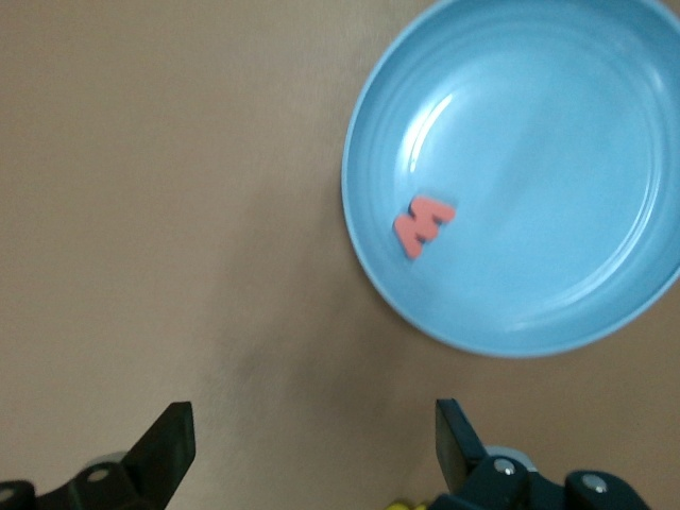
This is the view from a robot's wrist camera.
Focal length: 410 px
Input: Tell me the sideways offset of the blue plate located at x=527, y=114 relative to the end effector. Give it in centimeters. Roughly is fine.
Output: right by 11
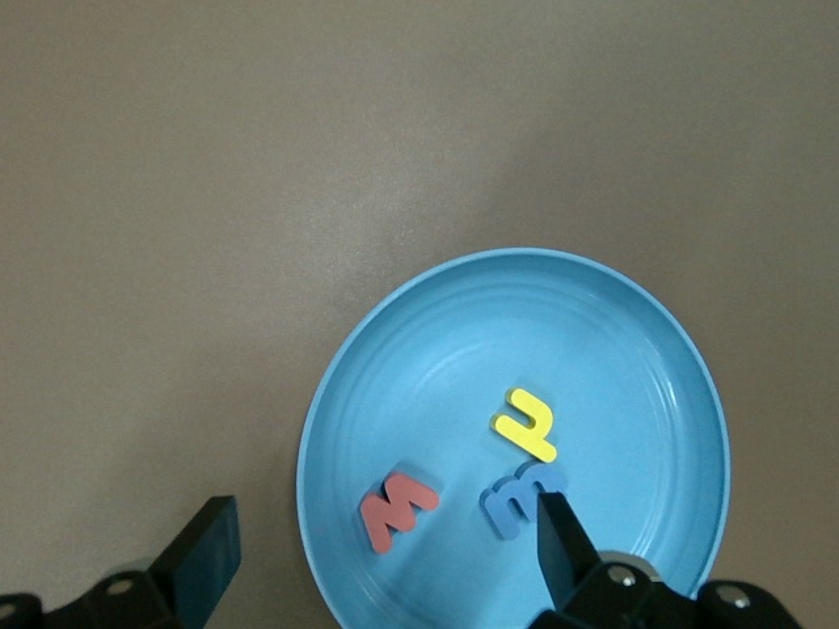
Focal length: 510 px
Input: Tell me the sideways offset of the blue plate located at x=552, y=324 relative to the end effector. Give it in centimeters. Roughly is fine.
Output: right by 7
